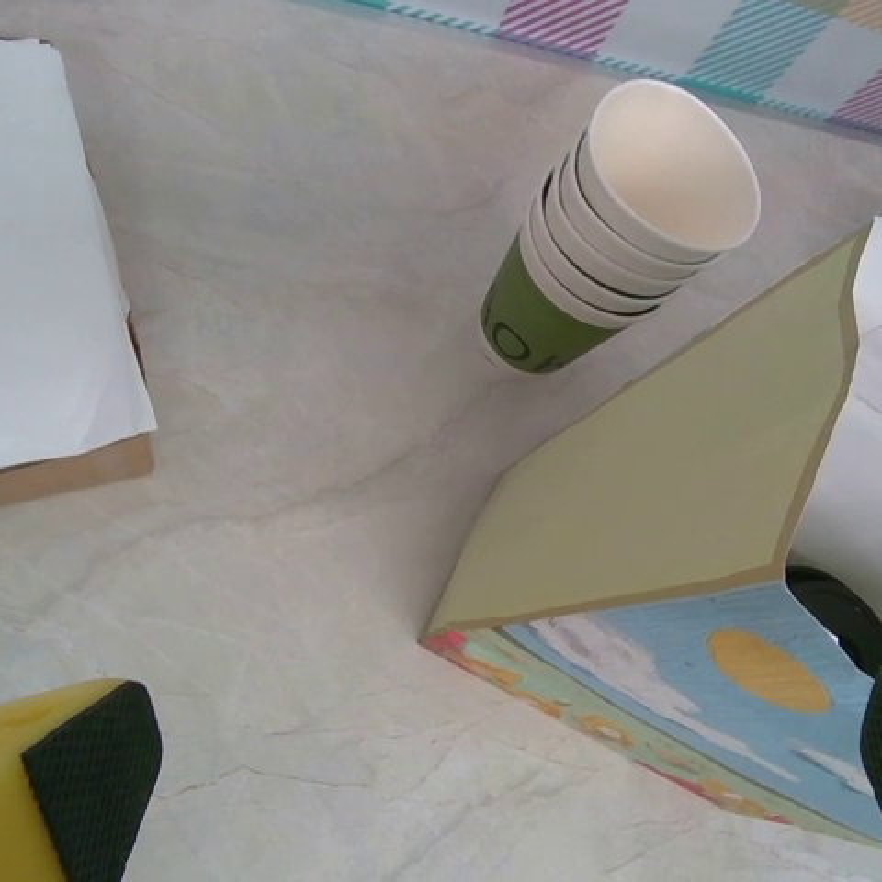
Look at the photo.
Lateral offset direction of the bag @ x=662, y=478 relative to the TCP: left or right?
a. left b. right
b

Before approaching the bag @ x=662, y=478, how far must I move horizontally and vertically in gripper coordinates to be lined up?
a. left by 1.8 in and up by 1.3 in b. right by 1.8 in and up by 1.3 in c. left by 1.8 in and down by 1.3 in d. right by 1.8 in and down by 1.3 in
d

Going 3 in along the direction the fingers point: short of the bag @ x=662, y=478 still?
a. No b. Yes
b

